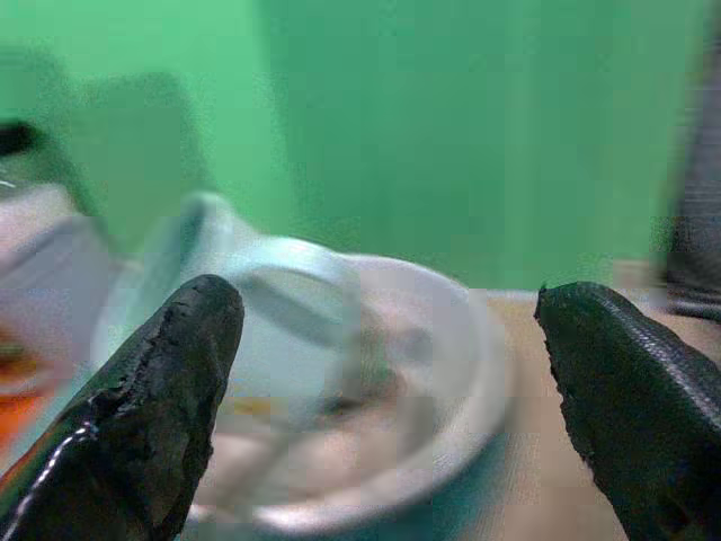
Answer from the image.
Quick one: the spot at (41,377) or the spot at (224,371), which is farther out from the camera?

The spot at (41,377)

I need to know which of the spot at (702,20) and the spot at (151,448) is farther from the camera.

The spot at (702,20)

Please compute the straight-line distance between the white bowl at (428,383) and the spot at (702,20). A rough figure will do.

0.20 m

